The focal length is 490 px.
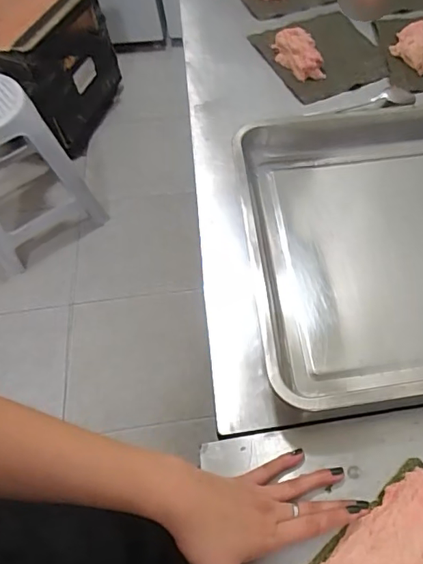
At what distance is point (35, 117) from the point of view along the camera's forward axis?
55.19 inches

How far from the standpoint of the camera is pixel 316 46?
2.444ft

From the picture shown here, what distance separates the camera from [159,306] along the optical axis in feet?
4.972

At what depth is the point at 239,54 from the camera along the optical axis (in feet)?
2.631

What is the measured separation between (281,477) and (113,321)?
1135 millimetres

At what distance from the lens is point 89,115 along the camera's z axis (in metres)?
1.782

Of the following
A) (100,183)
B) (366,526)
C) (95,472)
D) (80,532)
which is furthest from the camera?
(100,183)

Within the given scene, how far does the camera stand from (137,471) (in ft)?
1.229

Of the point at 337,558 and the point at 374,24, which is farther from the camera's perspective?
the point at 374,24

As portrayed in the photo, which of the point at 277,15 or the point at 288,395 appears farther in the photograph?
the point at 277,15

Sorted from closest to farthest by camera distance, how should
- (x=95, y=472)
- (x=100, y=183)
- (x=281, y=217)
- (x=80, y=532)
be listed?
(x=95, y=472), (x=80, y=532), (x=281, y=217), (x=100, y=183)

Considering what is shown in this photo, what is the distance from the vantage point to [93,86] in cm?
178.4

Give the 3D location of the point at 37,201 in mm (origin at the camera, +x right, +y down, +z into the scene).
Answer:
(-569, -274, 1755)

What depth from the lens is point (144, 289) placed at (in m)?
1.536

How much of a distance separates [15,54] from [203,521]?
155.7cm

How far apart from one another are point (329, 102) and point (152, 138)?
1.214m

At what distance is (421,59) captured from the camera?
2.335ft

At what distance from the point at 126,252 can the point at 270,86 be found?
93.9 centimetres

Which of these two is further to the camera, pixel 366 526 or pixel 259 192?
pixel 259 192

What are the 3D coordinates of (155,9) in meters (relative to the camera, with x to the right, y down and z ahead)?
(-0.211, -1.085, 2.001)

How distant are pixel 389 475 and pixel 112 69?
1.785 m

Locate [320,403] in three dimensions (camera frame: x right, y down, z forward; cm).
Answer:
(9.8, 10.9, 43.1)

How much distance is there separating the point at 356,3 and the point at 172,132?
1059 mm
